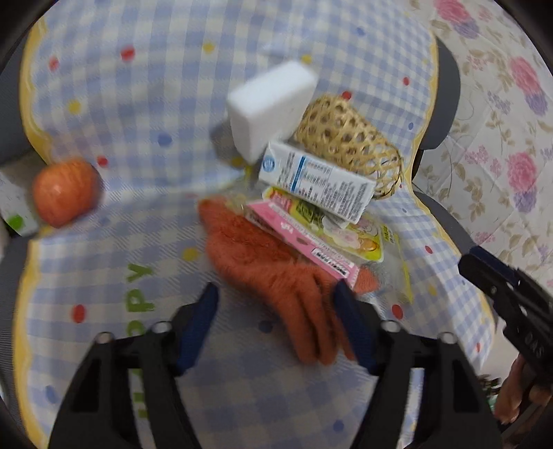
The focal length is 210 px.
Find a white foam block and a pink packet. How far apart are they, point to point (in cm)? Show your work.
White foam block: at (268, 108), depth ≈ 13.6 cm
Pink packet: at (263, 212), depth ≈ 15.5 cm
Offset across the image ≈ 7.6 cm
Depth offset = 15.5 - 13.6 = 1.9 cm
Distance = sqrt(offset across the image^2 + depth offset^2) = sqrt(7.6^2 + 1.9^2) = 7.8 cm
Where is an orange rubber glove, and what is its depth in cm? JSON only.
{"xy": [306, 315], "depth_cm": 11.2}
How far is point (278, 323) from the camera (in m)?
0.13
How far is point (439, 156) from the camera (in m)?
0.42
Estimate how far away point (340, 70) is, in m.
0.19
